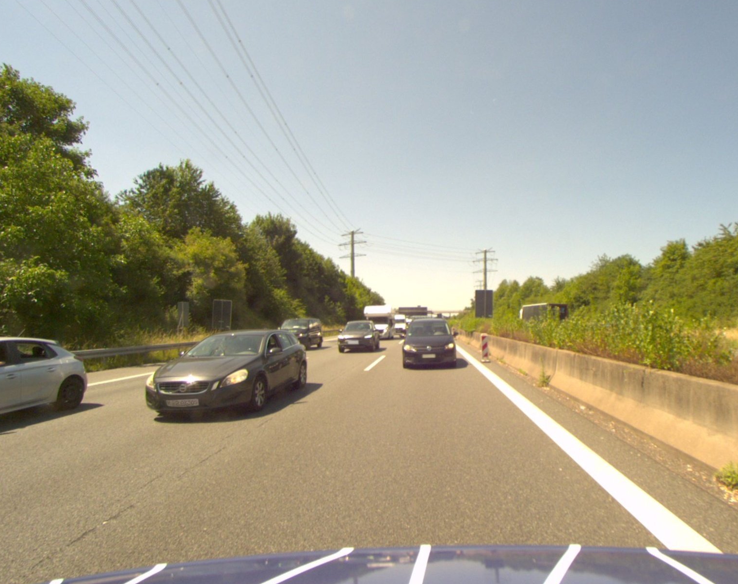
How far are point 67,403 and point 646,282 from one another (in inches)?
2410

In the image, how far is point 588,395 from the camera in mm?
7046

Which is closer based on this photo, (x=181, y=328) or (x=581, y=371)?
(x=581, y=371)

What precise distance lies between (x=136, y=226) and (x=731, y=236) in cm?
5041

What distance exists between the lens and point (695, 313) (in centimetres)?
3634

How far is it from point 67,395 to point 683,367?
1054cm

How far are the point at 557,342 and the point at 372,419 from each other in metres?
4.73

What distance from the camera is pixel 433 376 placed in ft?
42.2

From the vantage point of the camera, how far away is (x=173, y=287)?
35398 mm

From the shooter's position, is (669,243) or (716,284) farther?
(669,243)

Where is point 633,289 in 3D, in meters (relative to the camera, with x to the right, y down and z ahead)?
(33.71, -0.40, 52.13)

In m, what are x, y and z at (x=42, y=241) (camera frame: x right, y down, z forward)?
(-13.41, -2.01, 20.81)

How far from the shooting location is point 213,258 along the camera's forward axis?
119 ft

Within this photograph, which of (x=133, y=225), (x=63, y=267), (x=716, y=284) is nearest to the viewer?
(x=63, y=267)

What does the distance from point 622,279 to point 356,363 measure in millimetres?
48429

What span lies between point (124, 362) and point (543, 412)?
18193 millimetres

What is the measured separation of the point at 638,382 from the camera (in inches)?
206

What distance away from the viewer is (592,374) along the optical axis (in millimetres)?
6890

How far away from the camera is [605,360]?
6826 mm

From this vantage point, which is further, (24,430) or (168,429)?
(24,430)

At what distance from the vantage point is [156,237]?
34.0 m

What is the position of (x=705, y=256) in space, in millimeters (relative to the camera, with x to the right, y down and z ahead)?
(33292, -3540, 39784)

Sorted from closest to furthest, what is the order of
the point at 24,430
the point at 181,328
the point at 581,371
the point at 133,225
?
the point at 581,371, the point at 24,430, the point at 181,328, the point at 133,225
